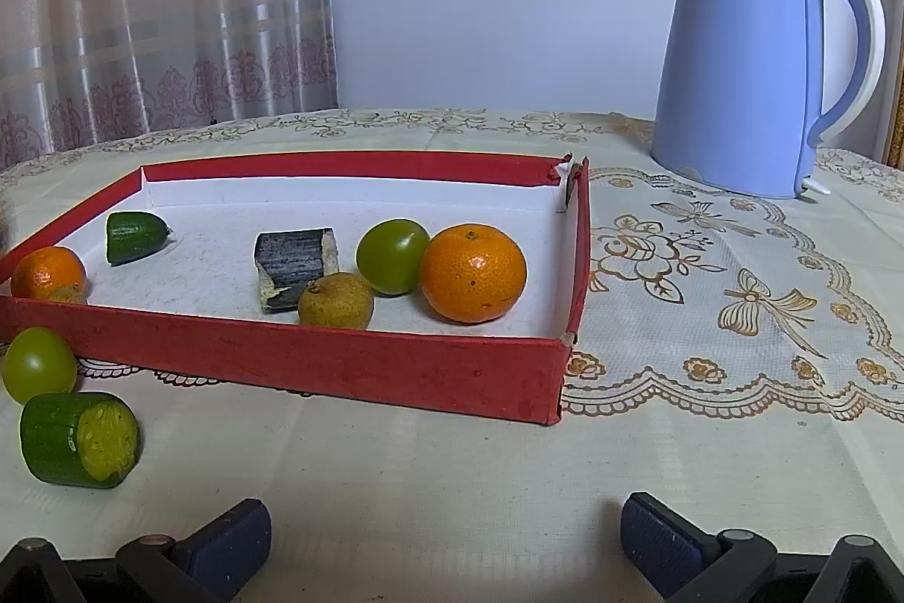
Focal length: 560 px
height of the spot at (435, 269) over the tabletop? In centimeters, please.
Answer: 2.8 centimeters
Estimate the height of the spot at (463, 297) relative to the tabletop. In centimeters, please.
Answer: 2.0 centimeters
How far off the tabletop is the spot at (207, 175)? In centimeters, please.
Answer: 2.3 centimeters
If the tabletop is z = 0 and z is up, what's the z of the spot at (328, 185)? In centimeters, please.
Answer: 1.5 centimeters
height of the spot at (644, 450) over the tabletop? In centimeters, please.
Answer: 0.0 centimeters
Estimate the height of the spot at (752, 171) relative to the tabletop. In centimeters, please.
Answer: 1.7 centimeters
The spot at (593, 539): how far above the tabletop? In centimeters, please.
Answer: 0.0 centimeters
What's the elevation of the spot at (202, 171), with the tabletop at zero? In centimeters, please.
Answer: 2.6 centimeters
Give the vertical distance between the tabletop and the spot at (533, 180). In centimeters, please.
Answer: 2.3 centimeters
